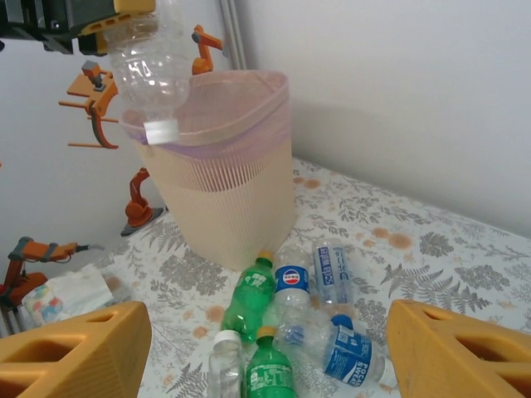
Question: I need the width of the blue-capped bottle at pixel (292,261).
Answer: 5.3 cm

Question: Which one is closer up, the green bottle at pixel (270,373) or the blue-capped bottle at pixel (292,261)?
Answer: the green bottle

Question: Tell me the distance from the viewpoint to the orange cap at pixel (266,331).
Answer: 46.5 cm

